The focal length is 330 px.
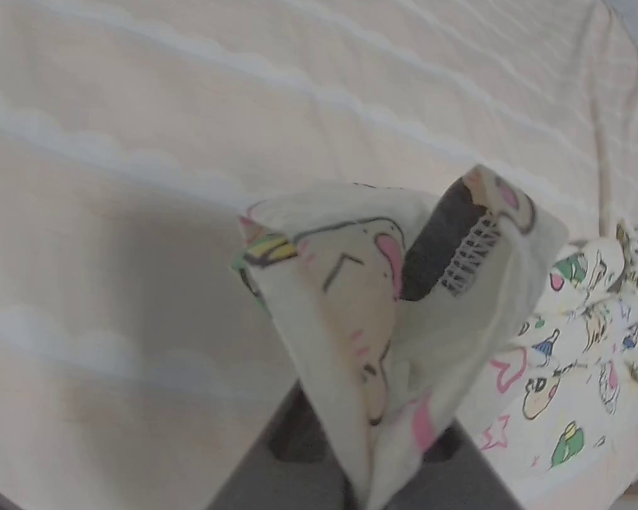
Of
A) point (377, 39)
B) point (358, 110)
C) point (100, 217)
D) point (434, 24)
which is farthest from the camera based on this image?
point (434, 24)

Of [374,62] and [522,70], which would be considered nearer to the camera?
[374,62]

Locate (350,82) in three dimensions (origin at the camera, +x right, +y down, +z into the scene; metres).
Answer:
(0.019, -0.109, 0.186)

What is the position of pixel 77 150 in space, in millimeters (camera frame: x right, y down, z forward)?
(-106, -38, 120)

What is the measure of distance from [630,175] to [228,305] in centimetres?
59.2

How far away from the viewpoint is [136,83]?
0.441 ft

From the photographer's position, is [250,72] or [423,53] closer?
[250,72]

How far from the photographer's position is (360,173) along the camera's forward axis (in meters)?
0.173

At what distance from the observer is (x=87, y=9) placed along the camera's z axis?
0.127 metres

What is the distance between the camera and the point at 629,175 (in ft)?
1.211

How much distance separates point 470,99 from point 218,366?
0.261 m

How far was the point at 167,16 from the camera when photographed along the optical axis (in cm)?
14.6

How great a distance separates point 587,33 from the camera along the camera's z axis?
437 mm

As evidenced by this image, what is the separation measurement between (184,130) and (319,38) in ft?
0.378

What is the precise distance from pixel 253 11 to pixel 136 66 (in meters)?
0.087

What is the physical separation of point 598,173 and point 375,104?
0.340 meters

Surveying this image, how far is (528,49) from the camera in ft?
1.079

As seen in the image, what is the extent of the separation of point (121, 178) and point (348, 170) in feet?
0.363

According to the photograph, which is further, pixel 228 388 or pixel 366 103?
pixel 366 103

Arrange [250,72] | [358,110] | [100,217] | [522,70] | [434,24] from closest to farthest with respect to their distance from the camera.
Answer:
[100,217] → [250,72] → [358,110] → [434,24] → [522,70]

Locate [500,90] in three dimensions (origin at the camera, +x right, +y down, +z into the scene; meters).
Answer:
(0.179, -0.155, 0.260)

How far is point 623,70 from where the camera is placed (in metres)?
0.424

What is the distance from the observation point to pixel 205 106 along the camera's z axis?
14.7 cm
